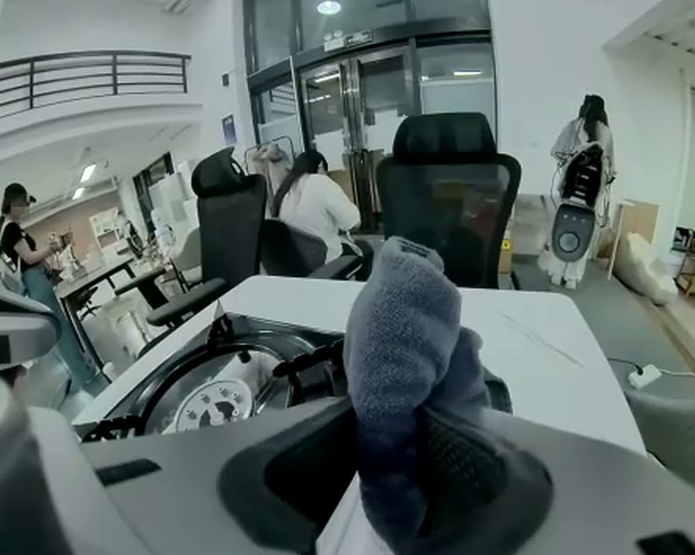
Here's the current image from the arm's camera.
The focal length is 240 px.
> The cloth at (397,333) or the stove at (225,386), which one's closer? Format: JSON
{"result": "cloth"}
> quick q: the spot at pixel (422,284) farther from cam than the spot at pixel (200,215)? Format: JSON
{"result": false}
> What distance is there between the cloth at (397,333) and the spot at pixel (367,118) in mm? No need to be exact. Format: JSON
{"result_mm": 3401}
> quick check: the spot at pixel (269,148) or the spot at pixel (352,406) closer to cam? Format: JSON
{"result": "spot at pixel (352,406)"}
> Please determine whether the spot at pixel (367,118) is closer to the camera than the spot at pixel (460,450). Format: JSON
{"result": false}
